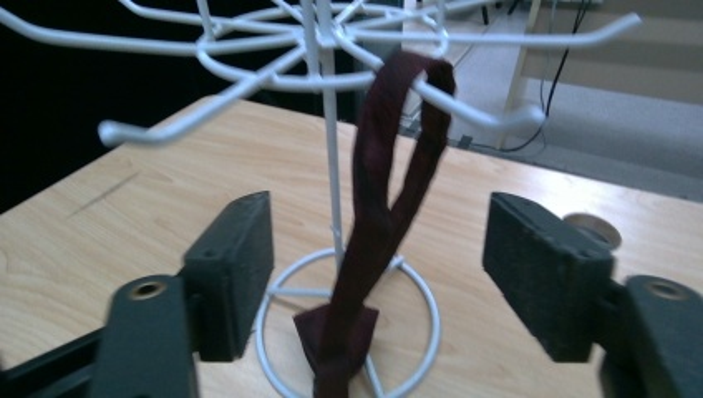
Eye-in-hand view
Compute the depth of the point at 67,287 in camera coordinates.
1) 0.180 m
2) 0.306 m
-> 2) 0.306 m
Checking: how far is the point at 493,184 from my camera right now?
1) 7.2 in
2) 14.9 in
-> 2) 14.9 in
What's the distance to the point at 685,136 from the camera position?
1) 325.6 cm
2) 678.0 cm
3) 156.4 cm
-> 3) 156.4 cm
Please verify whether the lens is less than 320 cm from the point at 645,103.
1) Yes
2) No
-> 1) Yes
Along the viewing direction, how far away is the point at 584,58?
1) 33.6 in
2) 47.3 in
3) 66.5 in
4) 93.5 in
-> 2) 47.3 in
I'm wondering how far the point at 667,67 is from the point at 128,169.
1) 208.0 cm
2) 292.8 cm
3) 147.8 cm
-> 3) 147.8 cm
